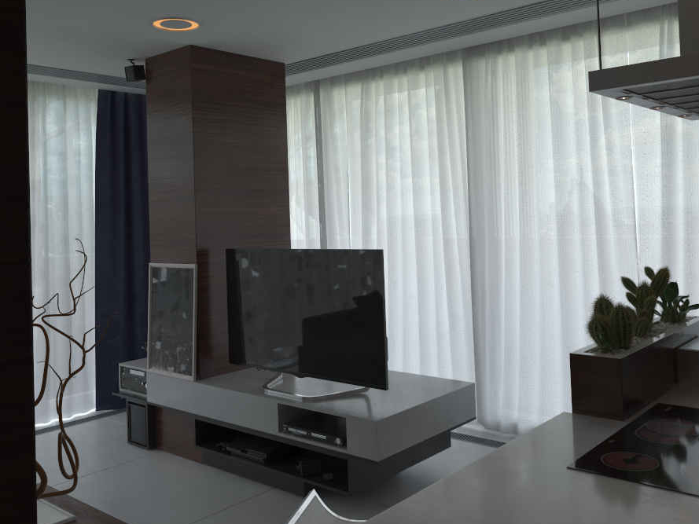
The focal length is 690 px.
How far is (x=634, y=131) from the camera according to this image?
3893 mm

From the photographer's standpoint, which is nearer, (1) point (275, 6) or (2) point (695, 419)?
(2) point (695, 419)

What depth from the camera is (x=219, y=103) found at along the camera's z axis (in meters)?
4.35

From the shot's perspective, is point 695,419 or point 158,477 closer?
point 695,419

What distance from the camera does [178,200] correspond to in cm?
434

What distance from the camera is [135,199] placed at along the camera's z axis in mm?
5765

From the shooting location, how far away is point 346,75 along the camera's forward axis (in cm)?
534

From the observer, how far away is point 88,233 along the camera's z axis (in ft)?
18.1

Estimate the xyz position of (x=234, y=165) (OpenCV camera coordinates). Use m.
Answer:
(-0.74, -0.62, 4.45)

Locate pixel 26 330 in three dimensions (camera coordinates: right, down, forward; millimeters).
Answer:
(-138, 29, 302)

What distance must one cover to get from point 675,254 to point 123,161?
4.22 m

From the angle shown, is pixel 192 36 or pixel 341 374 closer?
pixel 341 374

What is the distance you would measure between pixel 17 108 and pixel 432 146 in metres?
4.67

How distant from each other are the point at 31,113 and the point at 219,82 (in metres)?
1.71

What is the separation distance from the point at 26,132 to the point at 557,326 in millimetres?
4325

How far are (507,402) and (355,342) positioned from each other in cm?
145

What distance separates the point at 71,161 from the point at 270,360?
8.41 feet

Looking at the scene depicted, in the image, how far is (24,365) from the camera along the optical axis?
302mm

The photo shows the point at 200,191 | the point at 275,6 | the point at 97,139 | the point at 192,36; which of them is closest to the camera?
the point at 275,6

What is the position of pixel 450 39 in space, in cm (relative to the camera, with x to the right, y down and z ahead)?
(63, -140, 425)

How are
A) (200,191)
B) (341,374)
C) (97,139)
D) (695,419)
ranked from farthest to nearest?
(97,139) > (200,191) > (341,374) > (695,419)

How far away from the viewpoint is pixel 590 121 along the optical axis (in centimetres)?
401

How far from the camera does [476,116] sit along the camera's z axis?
4560 mm
